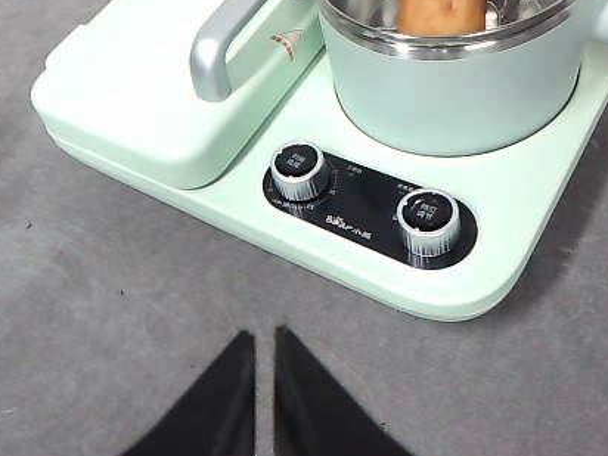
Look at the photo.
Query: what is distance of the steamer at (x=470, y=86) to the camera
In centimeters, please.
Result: Roughly 35.6cm.
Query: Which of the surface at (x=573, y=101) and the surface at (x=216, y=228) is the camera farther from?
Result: The surface at (x=216, y=228) is more distant.
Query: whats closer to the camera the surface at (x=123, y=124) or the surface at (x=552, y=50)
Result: That's the surface at (x=552, y=50).
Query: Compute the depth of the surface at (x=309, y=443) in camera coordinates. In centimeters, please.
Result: 8.4cm.
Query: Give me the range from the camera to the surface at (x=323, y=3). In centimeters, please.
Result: The surface at (x=323, y=3) sits about 36.9cm away.
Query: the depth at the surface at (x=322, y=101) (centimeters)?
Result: Close to 44.8cm.
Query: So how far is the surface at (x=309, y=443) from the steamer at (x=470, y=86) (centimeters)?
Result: About 30.3cm.
